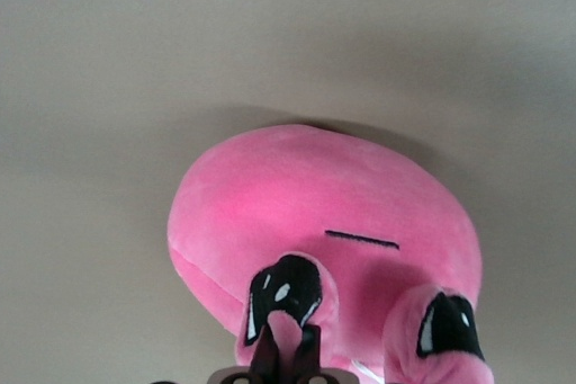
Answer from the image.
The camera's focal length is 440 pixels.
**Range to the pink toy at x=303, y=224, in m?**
That's 0.194m.

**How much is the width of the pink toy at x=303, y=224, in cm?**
It measures about 15.6cm.

